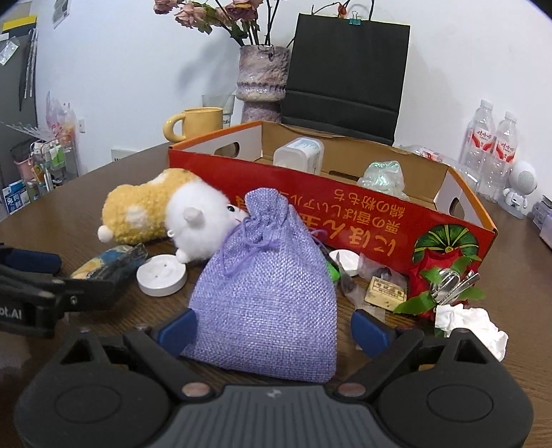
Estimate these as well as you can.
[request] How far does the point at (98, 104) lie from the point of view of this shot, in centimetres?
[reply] 105.7 centimetres
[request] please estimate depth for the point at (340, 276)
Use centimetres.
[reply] 18.9 centimetres
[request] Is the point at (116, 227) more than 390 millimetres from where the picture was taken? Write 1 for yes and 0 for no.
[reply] 0
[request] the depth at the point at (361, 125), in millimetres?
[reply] 515 millimetres
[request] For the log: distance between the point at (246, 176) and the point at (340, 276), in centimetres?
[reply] 12.2 centimetres
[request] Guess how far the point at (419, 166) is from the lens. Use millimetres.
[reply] 366 millimetres
